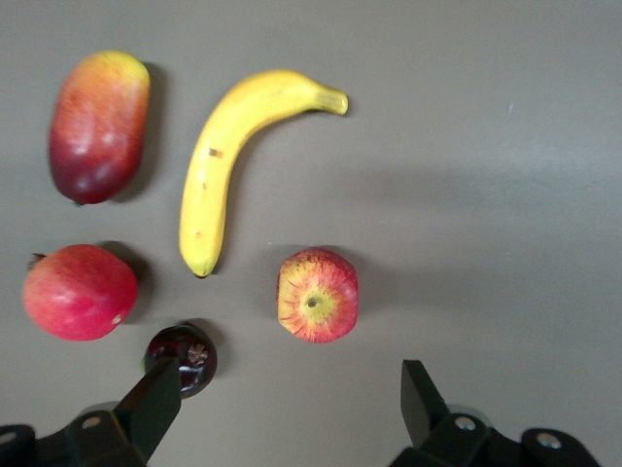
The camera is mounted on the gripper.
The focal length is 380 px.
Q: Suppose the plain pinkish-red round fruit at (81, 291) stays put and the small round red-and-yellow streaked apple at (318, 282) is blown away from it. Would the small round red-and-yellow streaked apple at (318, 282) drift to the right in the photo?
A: yes
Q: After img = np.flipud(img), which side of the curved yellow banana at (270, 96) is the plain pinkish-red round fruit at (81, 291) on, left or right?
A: left
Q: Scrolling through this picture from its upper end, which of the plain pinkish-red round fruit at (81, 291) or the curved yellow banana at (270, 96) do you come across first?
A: the curved yellow banana
